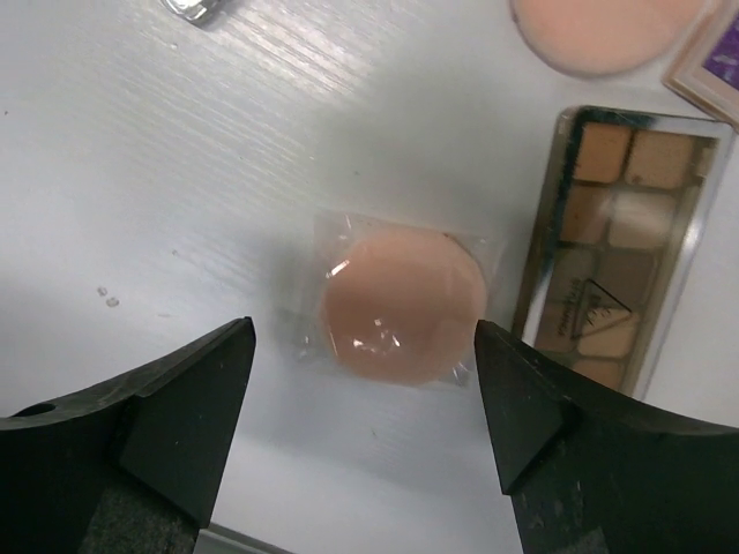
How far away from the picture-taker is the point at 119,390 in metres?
0.085

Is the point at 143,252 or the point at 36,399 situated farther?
the point at 36,399

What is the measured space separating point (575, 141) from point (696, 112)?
4.0 centimetres

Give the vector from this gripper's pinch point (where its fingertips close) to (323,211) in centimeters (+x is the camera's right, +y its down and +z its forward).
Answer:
(-1.3, -4.0, 0.5)

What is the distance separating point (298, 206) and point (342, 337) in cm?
4.8

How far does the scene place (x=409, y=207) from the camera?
0.154 m

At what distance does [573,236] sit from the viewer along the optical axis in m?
0.152

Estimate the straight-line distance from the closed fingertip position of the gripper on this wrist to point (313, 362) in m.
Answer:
0.034

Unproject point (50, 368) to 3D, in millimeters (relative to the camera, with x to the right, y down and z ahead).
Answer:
(-128, 37, 174)

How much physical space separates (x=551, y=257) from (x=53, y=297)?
17.9 centimetres

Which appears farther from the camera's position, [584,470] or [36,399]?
[36,399]

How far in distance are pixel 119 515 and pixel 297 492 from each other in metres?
0.131

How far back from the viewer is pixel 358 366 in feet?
0.542

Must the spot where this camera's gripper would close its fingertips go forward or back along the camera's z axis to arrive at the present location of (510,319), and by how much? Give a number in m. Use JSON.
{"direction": "forward", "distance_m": 0.019}

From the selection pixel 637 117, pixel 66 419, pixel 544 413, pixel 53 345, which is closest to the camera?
pixel 66 419

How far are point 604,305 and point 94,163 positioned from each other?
181mm

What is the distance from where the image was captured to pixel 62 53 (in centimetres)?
13.8

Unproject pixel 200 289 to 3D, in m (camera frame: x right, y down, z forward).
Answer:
(-0.065, 0.005, 0.163)

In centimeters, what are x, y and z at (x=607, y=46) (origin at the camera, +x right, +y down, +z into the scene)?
(7.0, -6.9, 13.7)

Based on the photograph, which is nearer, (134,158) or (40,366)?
(134,158)

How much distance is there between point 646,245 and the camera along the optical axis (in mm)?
153

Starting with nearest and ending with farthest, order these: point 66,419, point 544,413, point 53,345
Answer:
point 66,419 → point 544,413 → point 53,345

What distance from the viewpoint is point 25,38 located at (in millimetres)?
136

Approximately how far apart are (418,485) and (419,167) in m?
0.133

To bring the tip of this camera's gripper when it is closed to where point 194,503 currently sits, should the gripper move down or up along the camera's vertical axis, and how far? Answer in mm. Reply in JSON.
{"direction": "down", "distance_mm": 34}

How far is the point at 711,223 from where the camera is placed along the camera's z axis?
157 millimetres

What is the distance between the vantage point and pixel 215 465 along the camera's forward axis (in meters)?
0.117
